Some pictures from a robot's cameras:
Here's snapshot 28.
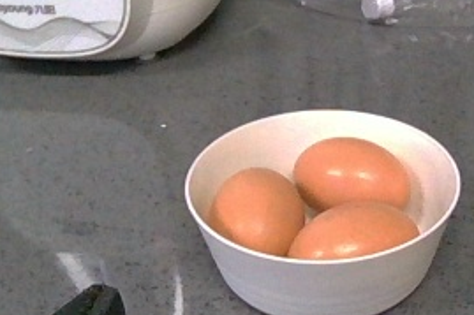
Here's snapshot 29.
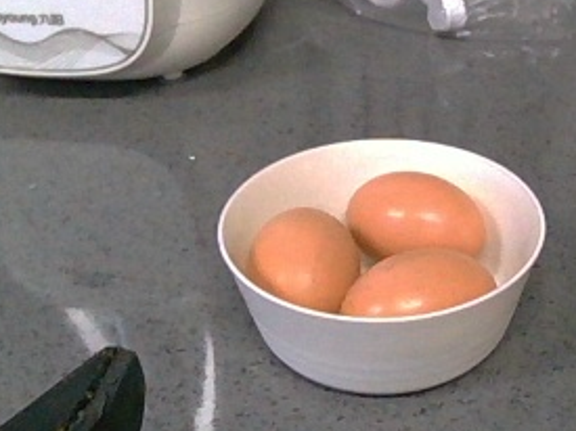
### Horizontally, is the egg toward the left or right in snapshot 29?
right

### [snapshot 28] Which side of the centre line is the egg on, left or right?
right

